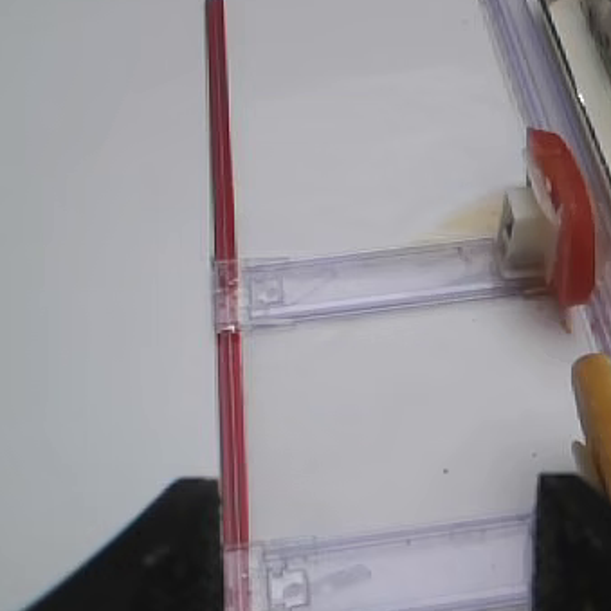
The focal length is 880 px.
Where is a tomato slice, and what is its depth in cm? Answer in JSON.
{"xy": [574, 267], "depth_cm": 35.8}
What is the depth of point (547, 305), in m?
0.402
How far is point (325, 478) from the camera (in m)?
0.358
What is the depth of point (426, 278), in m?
0.413
